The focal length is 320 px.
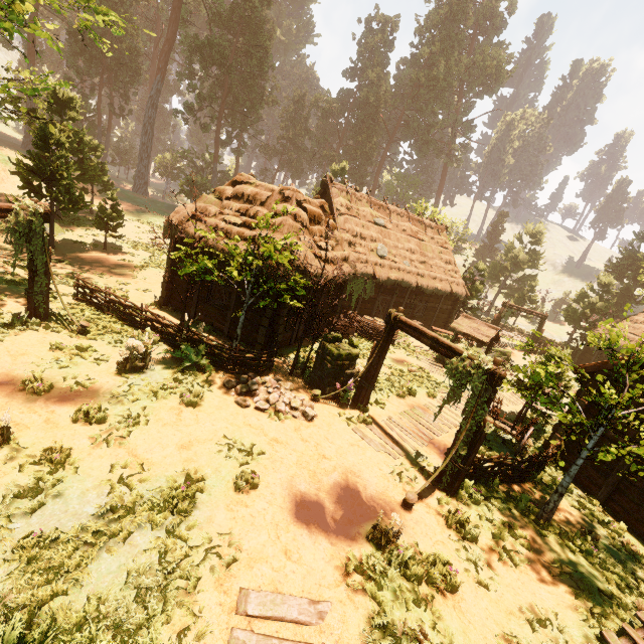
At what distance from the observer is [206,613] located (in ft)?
14.9

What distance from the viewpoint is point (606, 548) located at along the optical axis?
8.11m

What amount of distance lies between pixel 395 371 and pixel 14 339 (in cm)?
1354

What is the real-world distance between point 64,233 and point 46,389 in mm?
18847

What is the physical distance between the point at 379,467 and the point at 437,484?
1636 mm

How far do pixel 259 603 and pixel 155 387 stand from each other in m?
5.96

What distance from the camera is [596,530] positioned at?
865 cm

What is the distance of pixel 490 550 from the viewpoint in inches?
280

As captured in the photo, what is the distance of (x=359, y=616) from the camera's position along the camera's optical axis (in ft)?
16.2

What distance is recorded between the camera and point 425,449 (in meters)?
10.0

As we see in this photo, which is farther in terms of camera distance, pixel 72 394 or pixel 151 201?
pixel 151 201

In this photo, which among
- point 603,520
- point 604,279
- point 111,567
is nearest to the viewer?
point 111,567

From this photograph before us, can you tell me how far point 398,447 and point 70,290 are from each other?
49.2ft

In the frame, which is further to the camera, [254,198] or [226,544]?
[254,198]

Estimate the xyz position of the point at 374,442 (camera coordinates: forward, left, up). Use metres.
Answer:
(9.54, -1.57, -3.56)

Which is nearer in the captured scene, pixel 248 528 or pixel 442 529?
pixel 248 528

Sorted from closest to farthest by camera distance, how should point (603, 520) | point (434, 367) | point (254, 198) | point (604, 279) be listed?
point (603, 520)
point (254, 198)
point (434, 367)
point (604, 279)

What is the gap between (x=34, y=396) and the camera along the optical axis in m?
7.49

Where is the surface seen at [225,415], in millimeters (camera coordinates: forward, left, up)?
(8703, 2597, -2516)

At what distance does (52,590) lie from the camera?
166 inches

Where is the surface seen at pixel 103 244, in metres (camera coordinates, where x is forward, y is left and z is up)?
(21.98, 14.94, 5.32)

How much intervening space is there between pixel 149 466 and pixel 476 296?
103ft

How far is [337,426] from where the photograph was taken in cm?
984
